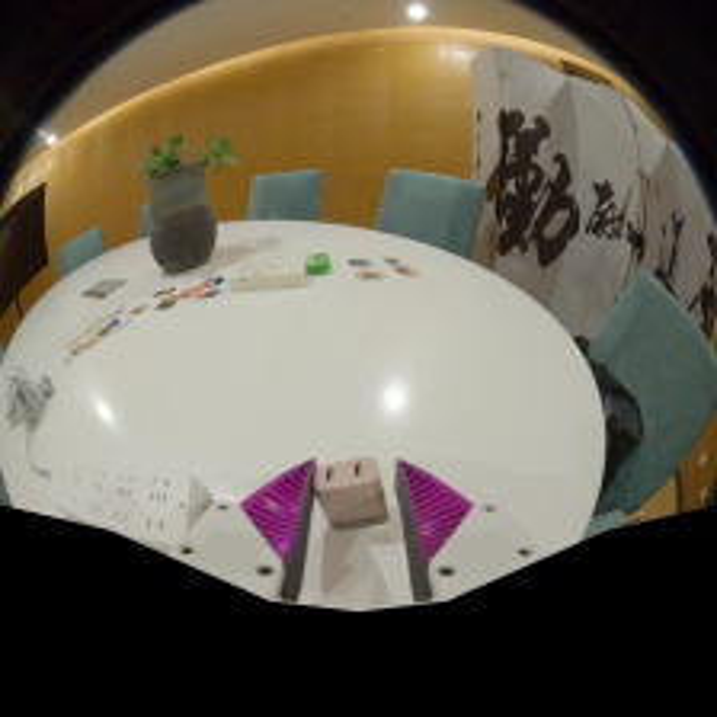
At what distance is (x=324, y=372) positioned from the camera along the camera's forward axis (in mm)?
322

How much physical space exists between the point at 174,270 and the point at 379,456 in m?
0.694

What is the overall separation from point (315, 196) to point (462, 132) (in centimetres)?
143.4

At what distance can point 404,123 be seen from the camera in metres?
1.677

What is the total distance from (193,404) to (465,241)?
1091 mm

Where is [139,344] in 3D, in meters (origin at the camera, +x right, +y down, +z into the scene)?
(-0.366, -0.022, 0.358)

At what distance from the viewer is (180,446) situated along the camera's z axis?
22.8cm

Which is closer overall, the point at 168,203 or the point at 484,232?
the point at 168,203

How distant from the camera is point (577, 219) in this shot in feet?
2.939

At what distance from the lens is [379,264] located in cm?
60.8

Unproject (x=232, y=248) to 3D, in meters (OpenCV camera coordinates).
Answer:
(-0.386, -0.333, 0.745)

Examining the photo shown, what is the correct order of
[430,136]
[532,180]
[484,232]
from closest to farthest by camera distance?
1. [532,180]
2. [484,232]
3. [430,136]

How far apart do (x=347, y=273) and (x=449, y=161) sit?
2016 millimetres

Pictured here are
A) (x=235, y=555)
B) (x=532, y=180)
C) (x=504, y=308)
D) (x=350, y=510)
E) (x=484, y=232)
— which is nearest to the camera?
(x=235, y=555)

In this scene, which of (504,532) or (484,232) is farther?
(484,232)

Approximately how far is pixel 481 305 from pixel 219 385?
0.443 metres

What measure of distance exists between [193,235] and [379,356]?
0.564 m

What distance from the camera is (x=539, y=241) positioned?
1.054 meters

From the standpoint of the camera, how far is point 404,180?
1078mm

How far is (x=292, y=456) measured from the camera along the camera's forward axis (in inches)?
9.22

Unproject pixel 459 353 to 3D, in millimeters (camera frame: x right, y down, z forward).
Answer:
(133, -5, 356)

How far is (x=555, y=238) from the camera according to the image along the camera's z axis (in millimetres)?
1023

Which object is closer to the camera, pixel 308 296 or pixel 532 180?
pixel 308 296
